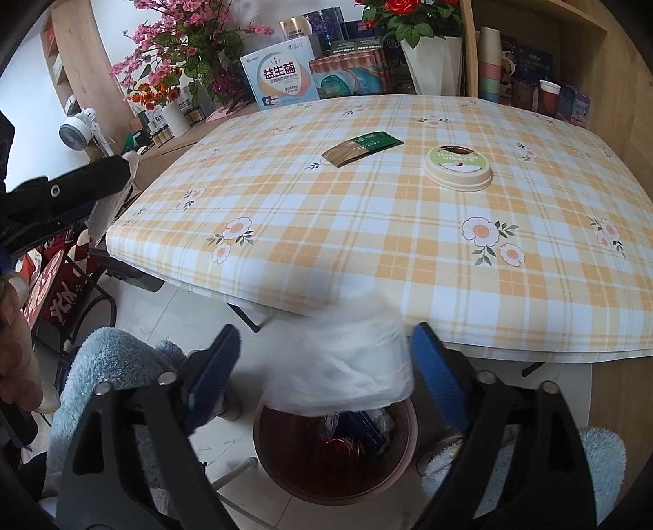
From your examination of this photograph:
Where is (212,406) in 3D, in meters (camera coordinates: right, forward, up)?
(-0.041, 0.072, -0.052)

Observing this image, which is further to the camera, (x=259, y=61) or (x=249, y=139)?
(x=259, y=61)

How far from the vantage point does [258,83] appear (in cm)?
69.2

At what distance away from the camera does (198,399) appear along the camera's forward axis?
6.5 centimetres

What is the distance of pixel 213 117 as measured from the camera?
3.132 feet

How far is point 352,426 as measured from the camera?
0.430m

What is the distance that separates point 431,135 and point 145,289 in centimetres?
129.5

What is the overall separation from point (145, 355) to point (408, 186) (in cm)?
43.7

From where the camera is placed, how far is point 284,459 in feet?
1.131

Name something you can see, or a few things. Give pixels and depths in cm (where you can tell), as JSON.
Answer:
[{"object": "small white fan", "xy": [77, 133]}, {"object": "round cream lid", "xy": [456, 167], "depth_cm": 24.3}, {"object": "checked tablecloth", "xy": [367, 228], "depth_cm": 23.7}, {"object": "blurred white plastic wrapper", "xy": [343, 367]}]

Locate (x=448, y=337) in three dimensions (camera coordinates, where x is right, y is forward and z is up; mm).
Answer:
(91, 167, -57)

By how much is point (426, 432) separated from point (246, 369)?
53.6cm

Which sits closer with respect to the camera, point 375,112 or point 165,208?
point 165,208

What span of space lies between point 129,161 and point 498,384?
189mm

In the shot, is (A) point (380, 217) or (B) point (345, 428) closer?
(A) point (380, 217)

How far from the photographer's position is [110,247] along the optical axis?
0.421m

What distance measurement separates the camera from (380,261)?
0.687 ft

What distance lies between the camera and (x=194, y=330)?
2.637ft
